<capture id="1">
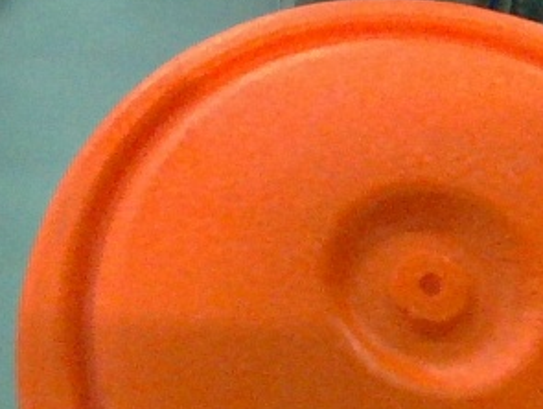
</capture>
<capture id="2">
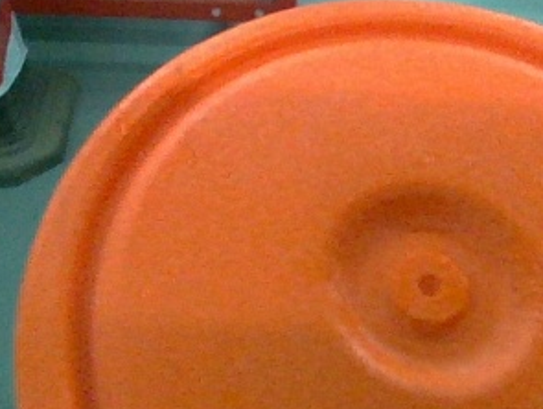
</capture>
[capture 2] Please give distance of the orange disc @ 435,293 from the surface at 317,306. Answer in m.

0.01 m

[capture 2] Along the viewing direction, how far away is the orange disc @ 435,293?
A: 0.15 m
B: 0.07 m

B

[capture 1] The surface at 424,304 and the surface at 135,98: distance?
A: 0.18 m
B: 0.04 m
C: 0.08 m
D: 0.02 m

B

